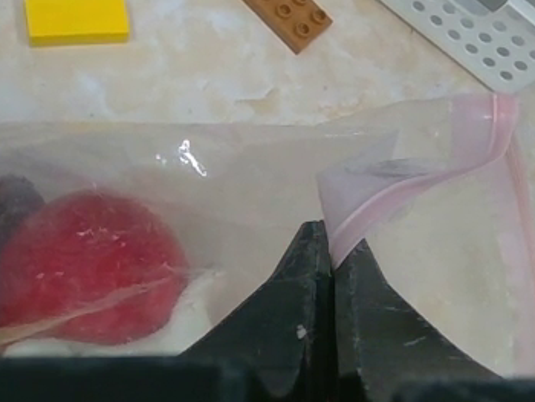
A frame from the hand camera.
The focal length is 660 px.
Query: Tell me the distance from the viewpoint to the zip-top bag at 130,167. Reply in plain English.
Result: Seen from the camera, the zip-top bag at 130,167 lies at a depth of 331 millimeters.
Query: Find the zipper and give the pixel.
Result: 522,236
